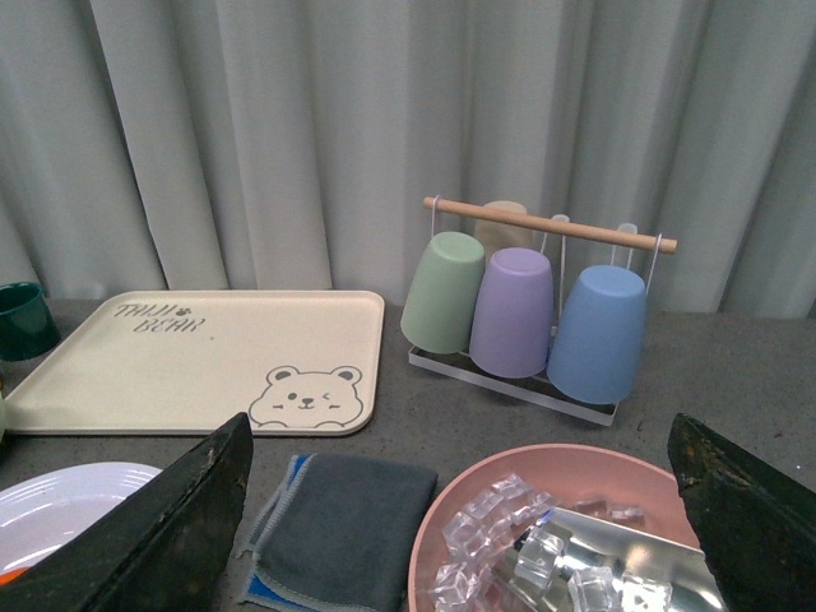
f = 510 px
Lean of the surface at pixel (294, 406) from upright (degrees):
89
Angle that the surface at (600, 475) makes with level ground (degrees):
78
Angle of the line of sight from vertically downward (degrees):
60
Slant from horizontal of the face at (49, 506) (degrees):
33
